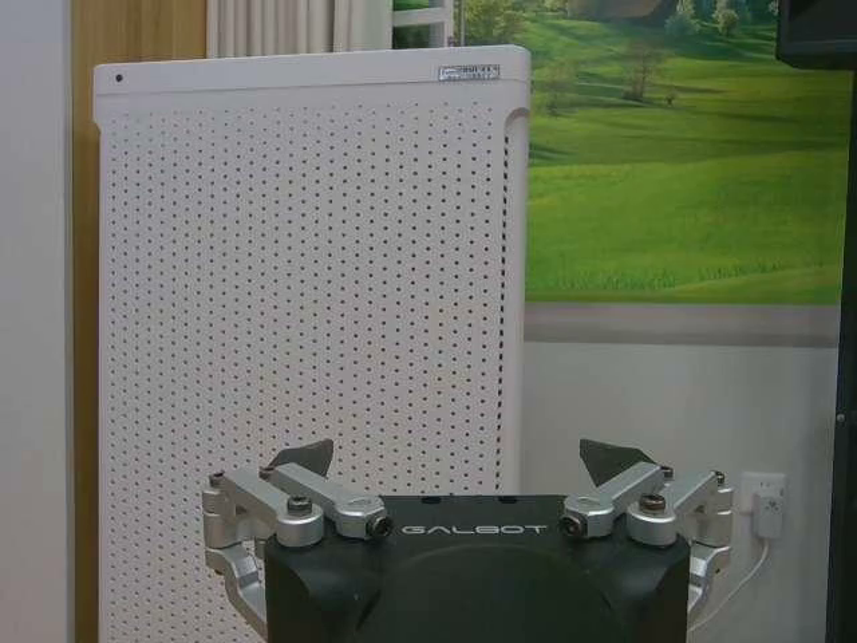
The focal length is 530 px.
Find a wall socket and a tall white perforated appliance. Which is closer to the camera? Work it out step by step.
Wall socket: at (754, 482), depth ~ 106.3 cm
Tall white perforated appliance: at (314, 213), depth ~ 63.6 cm
Compare the depths: 63.6 < 106.3
Answer: tall white perforated appliance
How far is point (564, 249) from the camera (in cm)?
111.2
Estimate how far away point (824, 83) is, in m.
1.019
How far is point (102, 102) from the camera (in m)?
0.671
